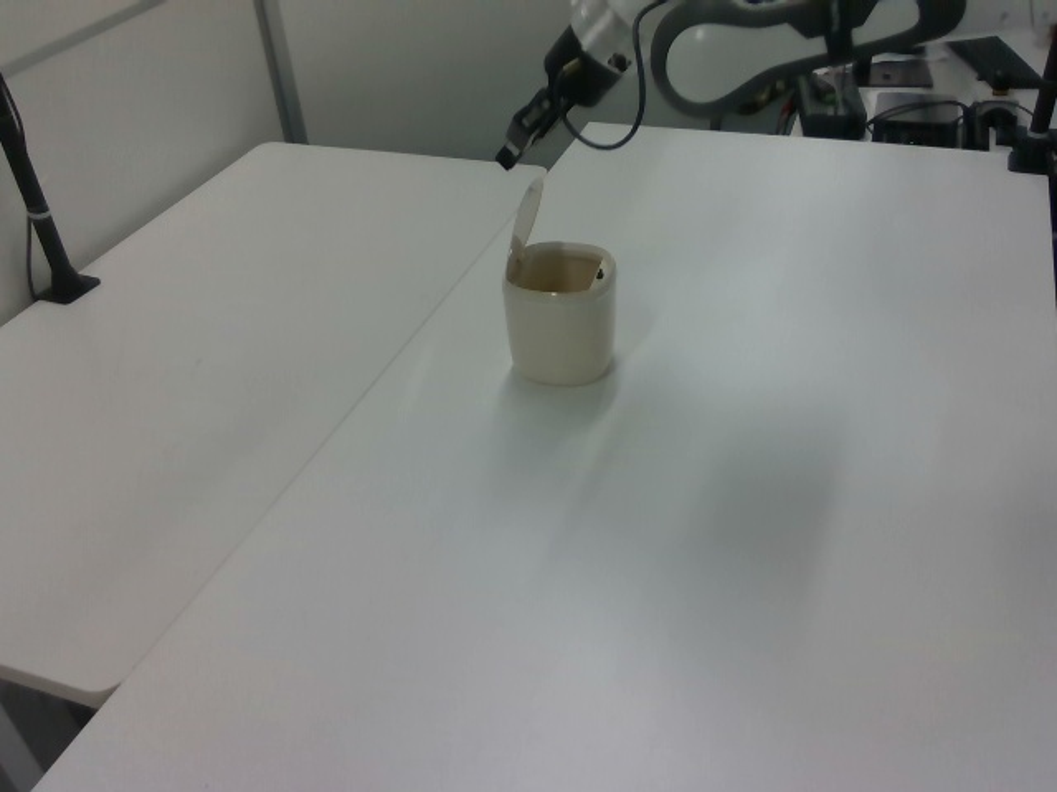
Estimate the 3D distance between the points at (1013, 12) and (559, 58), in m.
0.416
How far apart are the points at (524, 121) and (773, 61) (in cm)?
28.0
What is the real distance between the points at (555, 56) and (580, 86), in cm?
3.9
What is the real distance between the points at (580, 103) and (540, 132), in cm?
6.6
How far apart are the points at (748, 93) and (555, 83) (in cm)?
22.8
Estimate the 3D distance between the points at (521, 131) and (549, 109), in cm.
3.7
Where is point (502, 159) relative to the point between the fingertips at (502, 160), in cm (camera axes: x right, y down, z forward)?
0.0, 0.2, -1.6
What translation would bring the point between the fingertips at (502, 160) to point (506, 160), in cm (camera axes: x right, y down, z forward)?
0.4, 0.4, -1.7
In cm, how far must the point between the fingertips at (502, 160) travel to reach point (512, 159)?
1.8
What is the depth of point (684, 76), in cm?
88.0
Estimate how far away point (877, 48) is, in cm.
83.8
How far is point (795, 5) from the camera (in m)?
0.840
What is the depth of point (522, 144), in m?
1.079
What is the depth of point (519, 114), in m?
1.040
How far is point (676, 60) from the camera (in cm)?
87.7
